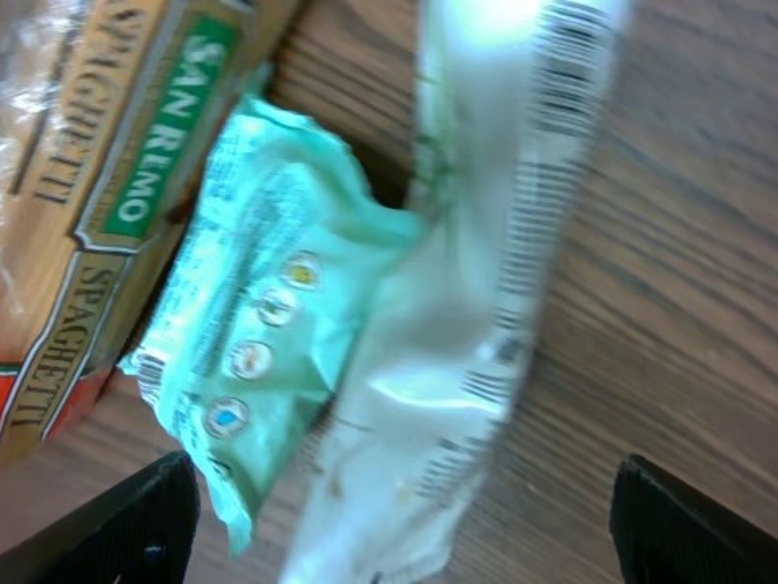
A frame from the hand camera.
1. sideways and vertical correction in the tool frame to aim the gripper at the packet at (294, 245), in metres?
0.030 to the left / 0.021 up
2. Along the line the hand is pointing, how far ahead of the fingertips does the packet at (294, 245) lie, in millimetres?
67
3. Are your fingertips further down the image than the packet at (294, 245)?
yes
